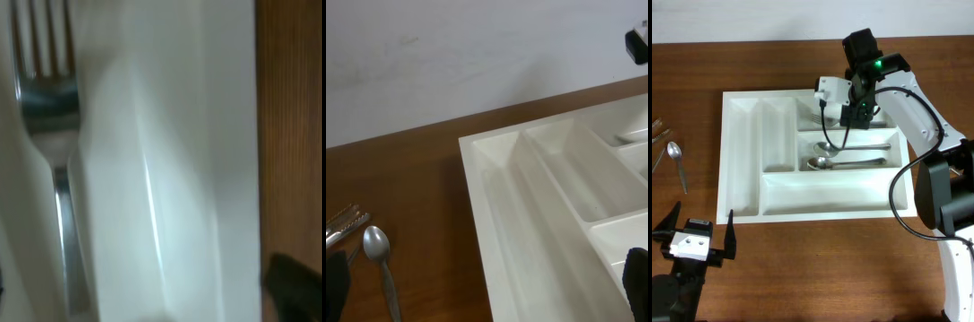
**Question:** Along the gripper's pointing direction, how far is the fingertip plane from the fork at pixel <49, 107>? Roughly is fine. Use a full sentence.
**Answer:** Projected onto the approach axis, the distance from the fingertips to the fork at pixel <49, 107> comes to 0.05 metres.

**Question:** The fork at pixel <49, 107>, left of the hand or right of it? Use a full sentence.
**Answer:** Compared with the jaws, the fork at pixel <49, 107> is off to the left.

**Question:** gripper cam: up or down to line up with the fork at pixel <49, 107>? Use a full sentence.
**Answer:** Aiming the end effector at the fork at pixel <49, 107> requires, in the camera image, a move up.

